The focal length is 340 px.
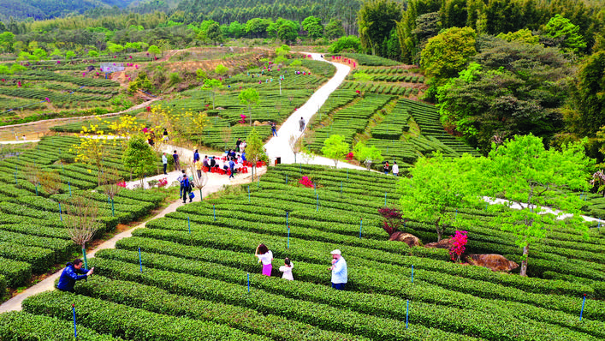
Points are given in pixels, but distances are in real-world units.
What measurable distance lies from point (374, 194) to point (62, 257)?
19853mm

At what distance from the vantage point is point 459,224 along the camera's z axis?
57.1 feet

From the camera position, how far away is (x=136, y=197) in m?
23.6

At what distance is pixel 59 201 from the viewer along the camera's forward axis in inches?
878

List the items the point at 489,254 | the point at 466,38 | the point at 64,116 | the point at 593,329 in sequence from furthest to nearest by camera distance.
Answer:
the point at 64,116, the point at 466,38, the point at 489,254, the point at 593,329

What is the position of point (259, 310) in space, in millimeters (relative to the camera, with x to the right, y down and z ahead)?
(-1521, 4973, 12102)

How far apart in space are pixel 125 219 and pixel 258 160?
13591 mm

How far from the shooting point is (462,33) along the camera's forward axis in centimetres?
5994

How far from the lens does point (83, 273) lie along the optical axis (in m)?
12.7

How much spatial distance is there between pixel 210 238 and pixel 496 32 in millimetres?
73734

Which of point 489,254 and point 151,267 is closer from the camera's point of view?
point 151,267

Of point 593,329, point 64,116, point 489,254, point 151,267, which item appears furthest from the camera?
point 64,116

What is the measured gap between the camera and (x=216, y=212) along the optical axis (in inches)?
834

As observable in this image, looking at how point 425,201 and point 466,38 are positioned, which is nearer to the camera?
point 425,201

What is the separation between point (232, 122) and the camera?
2032 inches

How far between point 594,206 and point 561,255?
13.9 m

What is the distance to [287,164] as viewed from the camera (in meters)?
32.4

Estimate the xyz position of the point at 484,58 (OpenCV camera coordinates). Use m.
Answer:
(29.01, -17.77, 54.19)

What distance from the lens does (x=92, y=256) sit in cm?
1731

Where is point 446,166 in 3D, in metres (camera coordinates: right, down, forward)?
(7.72, -0.21, 18.28)

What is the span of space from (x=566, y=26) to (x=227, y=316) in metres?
76.2

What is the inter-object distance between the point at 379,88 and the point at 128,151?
181ft

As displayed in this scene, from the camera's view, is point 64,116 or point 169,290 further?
point 64,116
